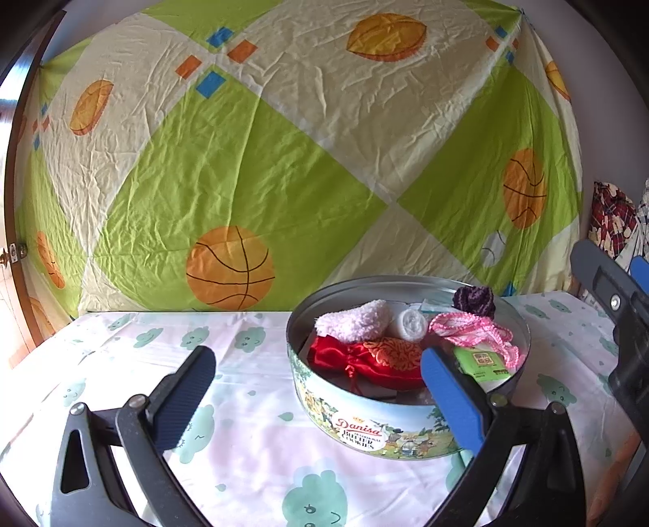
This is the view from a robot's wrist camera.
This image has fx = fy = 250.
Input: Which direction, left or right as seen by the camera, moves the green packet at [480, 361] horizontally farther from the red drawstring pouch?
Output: right
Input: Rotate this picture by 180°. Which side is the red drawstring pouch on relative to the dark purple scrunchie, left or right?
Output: right
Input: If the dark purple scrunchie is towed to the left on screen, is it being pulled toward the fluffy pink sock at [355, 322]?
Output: yes
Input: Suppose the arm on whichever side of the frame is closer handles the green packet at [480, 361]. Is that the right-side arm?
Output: yes
